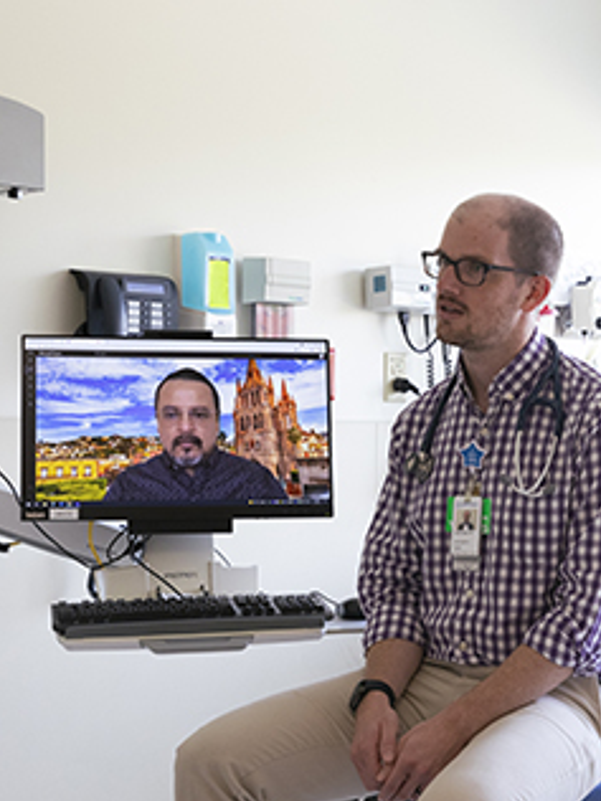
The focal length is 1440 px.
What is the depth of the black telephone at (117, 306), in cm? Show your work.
Edge pixels: (84, 302), (179, 302)
Real size across the line of sight ≈ 19.4 cm
Apparent size = 179 − 84 = 95 px
Depth = focal length × real size ÷ apparent size = 1440 × 19.4 ÷ 95 = 294.1 cm
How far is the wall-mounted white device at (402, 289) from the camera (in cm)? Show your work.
Edge pixels: (363, 289), (433, 289)
Real size across the line of sight ≈ 16.8 cm
Apparent size = 433 − 363 = 70 px
Depth = focal length × real size ÷ apparent size = 1440 × 16.8 ÷ 70 = 345.6 cm
